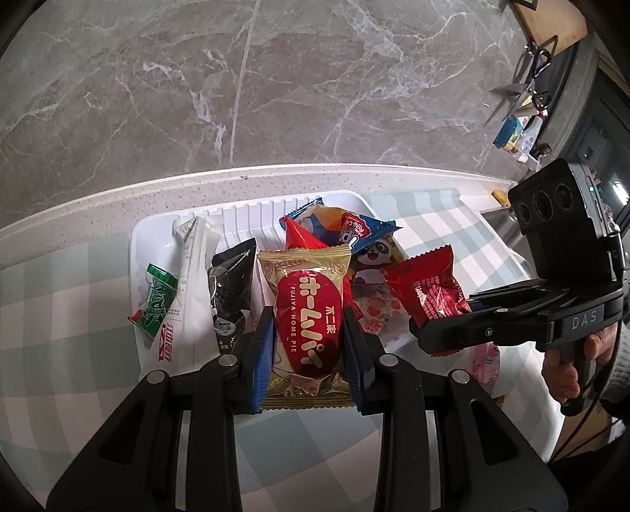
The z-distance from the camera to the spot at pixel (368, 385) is 0.068 m.
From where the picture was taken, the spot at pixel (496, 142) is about 0.458 m away.
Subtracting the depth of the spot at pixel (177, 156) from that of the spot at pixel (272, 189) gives 0.086 m.
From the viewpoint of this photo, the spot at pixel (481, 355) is 0.243 m away.
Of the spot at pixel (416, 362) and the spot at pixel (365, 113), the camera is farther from the spot at pixel (365, 113).
